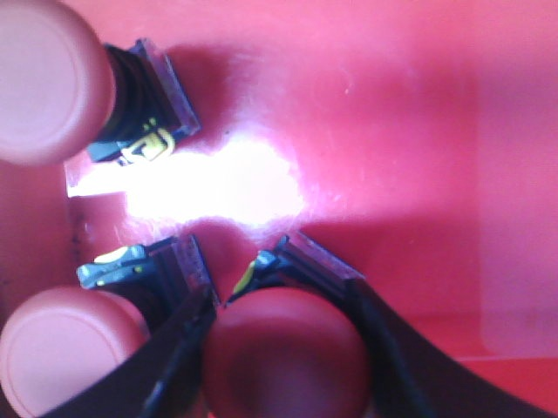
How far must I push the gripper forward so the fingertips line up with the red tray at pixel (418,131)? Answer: roughly 2.5 inches
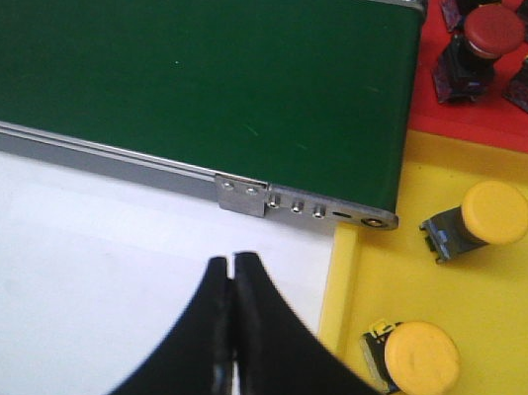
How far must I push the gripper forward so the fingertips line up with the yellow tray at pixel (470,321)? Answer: roughly 6.8 inches
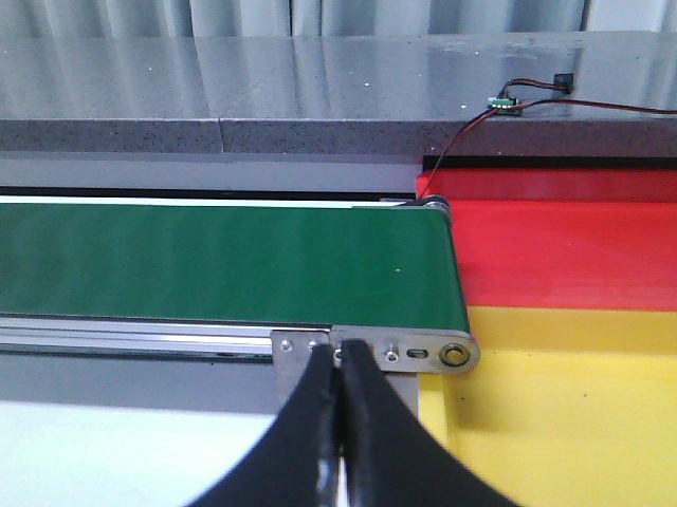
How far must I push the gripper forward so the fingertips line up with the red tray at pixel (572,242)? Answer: roughly 14.3 inches
